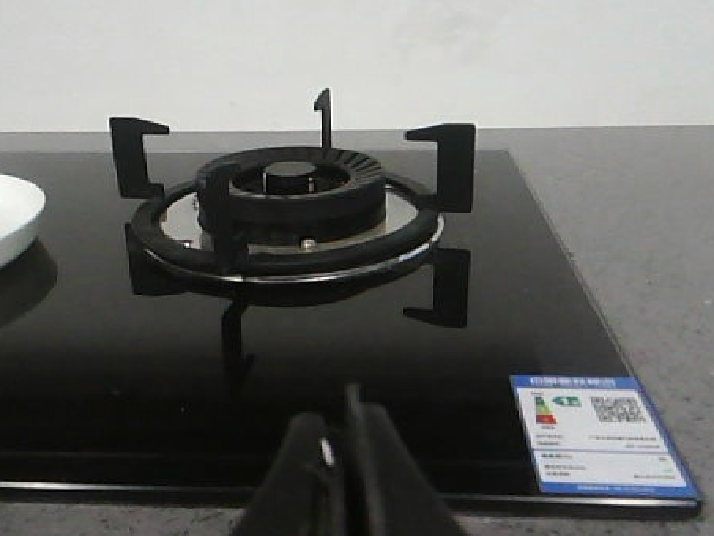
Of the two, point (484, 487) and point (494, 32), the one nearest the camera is point (484, 487).
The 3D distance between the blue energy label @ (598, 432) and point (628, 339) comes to 8.6 cm.
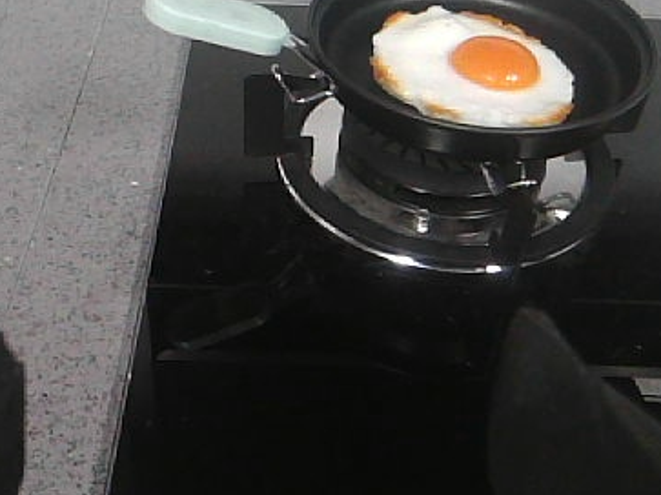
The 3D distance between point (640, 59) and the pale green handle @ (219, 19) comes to 19.3 cm.
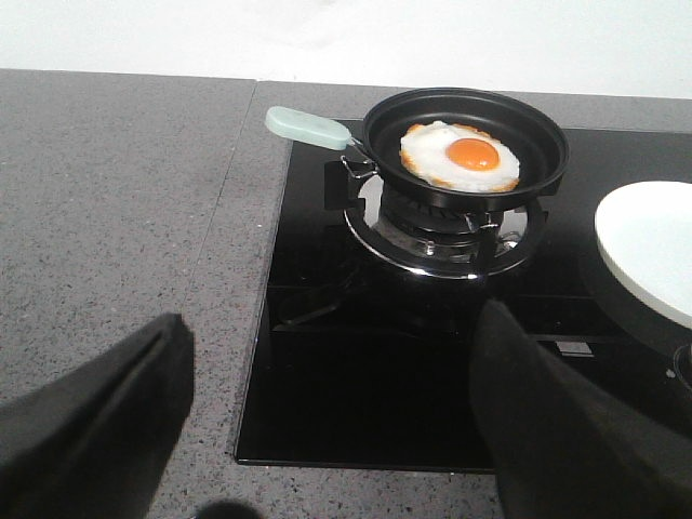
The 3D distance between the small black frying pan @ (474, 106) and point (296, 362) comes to 28.2 cm.
